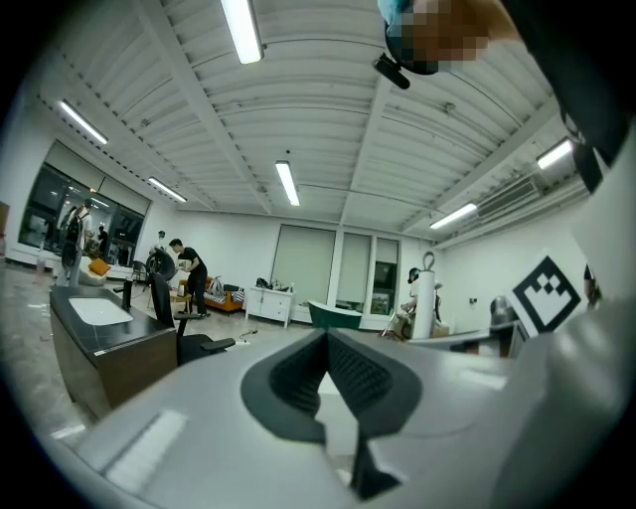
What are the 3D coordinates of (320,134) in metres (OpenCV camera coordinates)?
(0.003, -1.452, 1.521)

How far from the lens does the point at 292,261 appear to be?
375.7 cm

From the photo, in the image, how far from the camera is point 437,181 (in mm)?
1849

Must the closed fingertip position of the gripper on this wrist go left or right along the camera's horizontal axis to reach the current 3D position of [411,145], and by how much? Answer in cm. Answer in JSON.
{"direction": "right", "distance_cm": 111.0}

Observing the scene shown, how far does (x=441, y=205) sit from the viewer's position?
2.129 metres

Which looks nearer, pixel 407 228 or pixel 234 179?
pixel 234 179

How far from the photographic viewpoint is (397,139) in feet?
4.553

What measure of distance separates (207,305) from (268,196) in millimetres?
3018

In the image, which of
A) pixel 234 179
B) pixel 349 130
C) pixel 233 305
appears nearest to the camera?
pixel 349 130

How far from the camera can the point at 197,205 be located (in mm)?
3673

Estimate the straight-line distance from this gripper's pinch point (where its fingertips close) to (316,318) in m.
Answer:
3.007

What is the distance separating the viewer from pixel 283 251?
3797 mm

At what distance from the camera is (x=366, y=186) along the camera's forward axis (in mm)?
2386

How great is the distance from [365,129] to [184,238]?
533.6cm

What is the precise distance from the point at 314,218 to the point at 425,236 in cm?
298.5

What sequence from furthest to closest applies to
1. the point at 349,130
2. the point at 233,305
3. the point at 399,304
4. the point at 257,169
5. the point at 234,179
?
the point at 399,304
the point at 233,305
the point at 234,179
the point at 257,169
the point at 349,130

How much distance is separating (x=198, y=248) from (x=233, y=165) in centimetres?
310.2

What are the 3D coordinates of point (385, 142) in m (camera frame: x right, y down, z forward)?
(0.786, -1.359, 1.478)

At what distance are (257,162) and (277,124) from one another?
2.751 ft

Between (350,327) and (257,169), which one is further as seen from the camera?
(350,327)

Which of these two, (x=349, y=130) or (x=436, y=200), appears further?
(x=436, y=200)

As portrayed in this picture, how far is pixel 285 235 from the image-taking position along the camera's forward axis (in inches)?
152.45

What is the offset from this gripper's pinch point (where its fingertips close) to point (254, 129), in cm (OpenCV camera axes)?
(-82.8, -162.4, 135.3)

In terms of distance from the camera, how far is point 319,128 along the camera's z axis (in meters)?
1.437

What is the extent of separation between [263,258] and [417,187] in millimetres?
3677

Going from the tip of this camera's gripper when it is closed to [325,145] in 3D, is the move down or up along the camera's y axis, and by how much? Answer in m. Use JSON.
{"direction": "up", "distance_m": 1.467}

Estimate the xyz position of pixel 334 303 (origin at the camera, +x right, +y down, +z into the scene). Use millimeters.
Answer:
(343, 1196, 3507)
